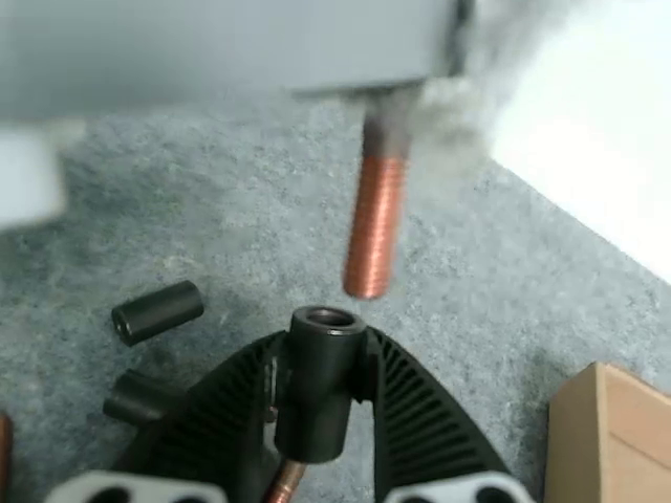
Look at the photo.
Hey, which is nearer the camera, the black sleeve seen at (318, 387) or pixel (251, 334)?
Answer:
Looks like the black sleeve seen at (318, 387).
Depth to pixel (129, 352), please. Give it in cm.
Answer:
Pixel (129, 352) sits about 19.1 cm away.
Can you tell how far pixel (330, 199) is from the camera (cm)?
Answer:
Somewhere near 30.3 cm.
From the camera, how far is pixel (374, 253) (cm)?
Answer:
Its depth is about 8.4 cm.
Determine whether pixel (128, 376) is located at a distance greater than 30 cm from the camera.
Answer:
no
